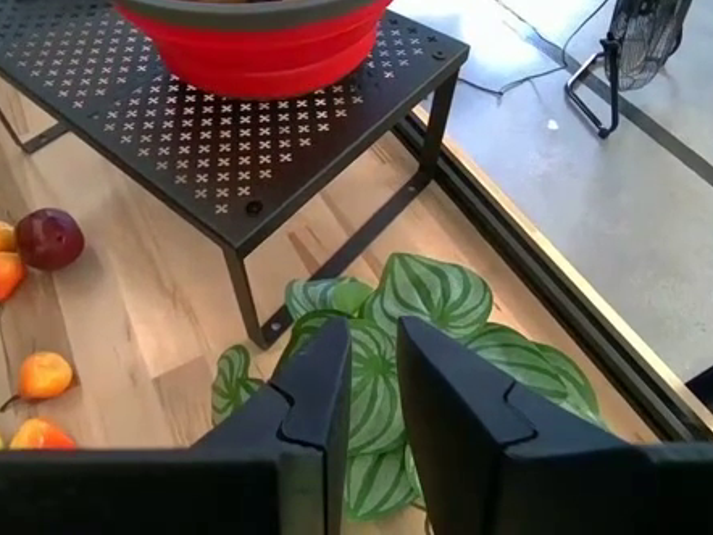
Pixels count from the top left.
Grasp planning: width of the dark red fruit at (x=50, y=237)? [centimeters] My estimate is 5 cm.
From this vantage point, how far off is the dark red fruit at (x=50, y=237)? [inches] That's 15 in.
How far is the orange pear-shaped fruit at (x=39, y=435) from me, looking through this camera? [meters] It's roughly 0.31 m from the lens.
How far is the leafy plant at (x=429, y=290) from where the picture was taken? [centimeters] Close to 24 cm.
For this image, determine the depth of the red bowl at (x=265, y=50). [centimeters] 26 cm from the camera.
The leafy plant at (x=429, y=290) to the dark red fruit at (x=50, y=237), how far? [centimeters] Somewhere around 29 cm.
